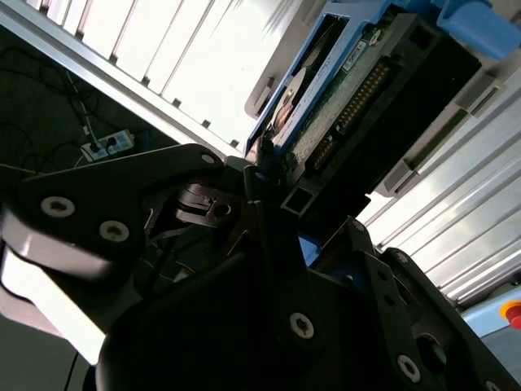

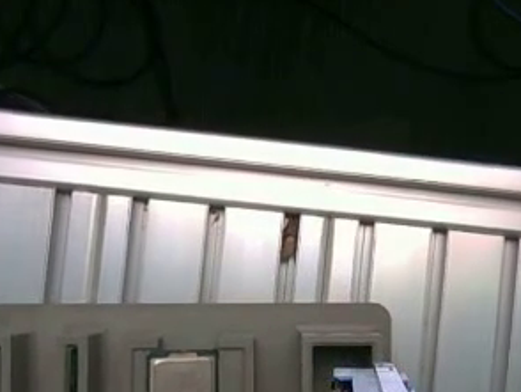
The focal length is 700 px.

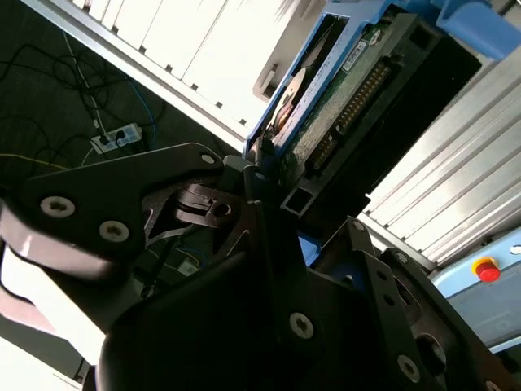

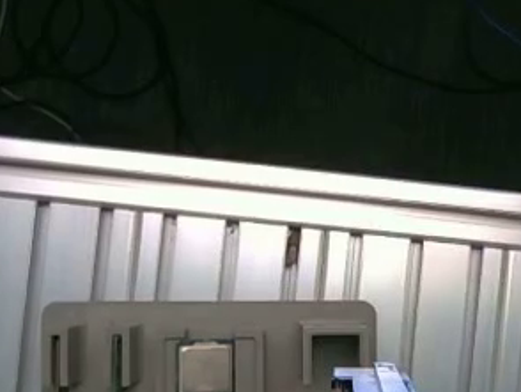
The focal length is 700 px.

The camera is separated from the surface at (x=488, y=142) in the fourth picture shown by 1.3m.
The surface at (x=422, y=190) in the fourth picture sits 0.4m from the camera.
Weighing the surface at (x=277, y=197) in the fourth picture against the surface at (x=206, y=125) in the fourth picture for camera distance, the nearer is the surface at (x=277, y=197) in the fourth picture.
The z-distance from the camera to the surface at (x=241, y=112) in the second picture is 1.2m.
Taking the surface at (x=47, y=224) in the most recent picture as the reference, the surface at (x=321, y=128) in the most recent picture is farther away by 0.8m.
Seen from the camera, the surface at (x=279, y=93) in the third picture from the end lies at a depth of 1.2m.
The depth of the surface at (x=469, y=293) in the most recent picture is 0.4m.
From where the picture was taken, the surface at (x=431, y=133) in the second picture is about 1.2m away.
